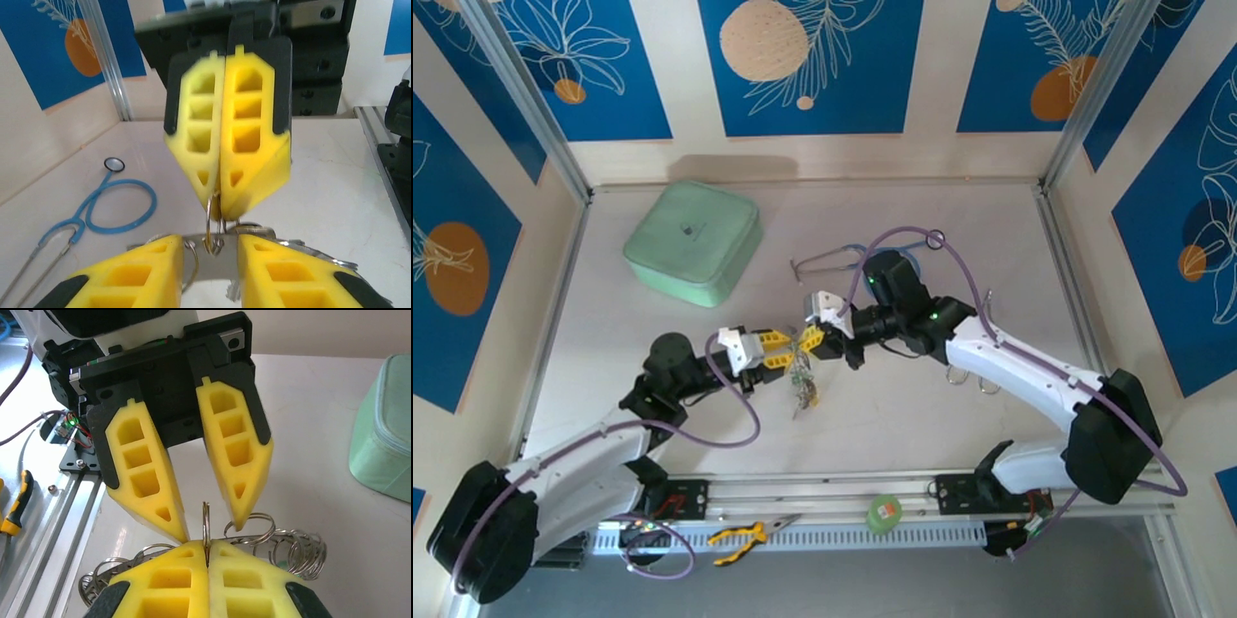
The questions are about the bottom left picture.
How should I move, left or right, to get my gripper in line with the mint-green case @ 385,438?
right

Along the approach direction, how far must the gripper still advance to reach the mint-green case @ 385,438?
216 mm

